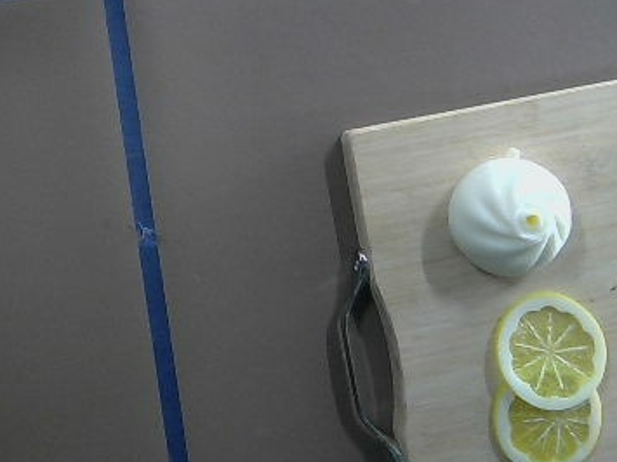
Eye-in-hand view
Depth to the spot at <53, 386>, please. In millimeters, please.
413
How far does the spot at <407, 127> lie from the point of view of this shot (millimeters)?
426
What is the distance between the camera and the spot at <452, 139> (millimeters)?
430
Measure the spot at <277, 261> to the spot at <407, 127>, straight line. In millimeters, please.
98
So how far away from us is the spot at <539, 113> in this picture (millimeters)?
438
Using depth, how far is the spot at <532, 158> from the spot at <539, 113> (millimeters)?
24
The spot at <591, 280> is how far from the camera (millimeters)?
449
